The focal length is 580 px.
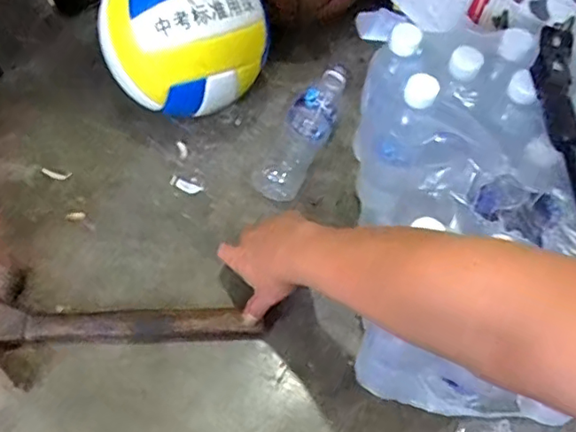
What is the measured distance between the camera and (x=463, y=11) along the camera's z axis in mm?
772

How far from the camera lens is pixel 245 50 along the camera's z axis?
695 mm

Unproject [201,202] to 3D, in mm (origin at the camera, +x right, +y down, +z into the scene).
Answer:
(-111, -18, 746)

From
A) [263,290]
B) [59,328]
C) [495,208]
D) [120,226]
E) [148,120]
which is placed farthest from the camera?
[148,120]

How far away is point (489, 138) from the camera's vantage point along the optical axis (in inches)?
21.26

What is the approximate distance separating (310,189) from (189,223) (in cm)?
17.0

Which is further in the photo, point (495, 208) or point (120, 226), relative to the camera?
point (120, 226)

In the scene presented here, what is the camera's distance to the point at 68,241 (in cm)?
71.9

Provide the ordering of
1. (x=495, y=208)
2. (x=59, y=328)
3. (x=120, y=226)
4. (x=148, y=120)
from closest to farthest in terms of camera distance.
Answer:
(x=495, y=208), (x=59, y=328), (x=120, y=226), (x=148, y=120)

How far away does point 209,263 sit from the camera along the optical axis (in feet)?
2.260

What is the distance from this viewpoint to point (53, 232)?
72.5 cm

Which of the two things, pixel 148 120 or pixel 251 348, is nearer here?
pixel 251 348

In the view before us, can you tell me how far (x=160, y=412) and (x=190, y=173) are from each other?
300mm

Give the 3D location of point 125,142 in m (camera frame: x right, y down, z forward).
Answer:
(-0.219, -0.099, 0.785)

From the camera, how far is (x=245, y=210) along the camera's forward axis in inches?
28.87

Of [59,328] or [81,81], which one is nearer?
[59,328]

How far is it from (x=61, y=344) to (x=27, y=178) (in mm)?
233

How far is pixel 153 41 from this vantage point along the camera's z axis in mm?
653

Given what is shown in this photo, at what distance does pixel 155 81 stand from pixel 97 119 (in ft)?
0.541

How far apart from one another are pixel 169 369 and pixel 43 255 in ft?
0.708

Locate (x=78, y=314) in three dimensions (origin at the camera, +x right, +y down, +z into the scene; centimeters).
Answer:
(-24.0, 11.3, 66.6)

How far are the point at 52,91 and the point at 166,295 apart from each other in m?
0.359

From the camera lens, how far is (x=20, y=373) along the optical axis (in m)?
0.639
